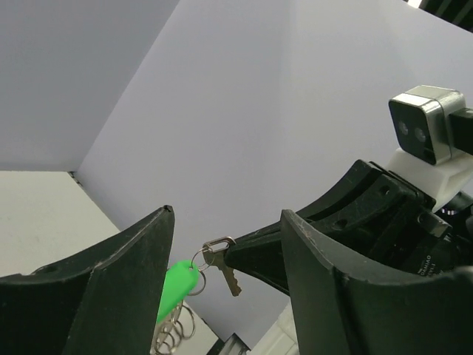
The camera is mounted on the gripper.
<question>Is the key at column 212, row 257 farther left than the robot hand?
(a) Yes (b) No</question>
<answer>(a) Yes</answer>
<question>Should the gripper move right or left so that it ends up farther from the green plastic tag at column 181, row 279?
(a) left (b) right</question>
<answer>(b) right</answer>
